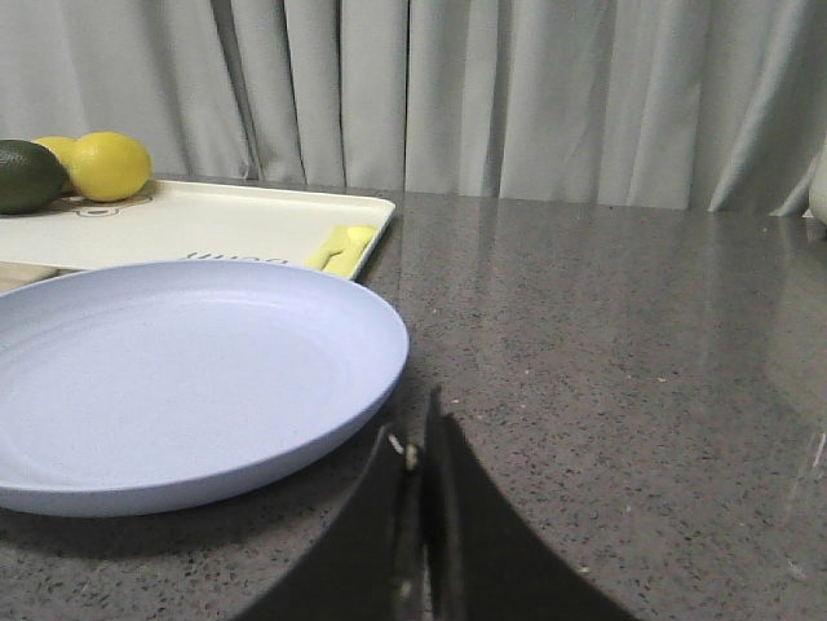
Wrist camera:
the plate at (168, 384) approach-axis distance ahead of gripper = 18.8 centimeters
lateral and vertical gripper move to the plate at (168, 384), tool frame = Left by 12.6 centimeters, down by 8.5 centimeters
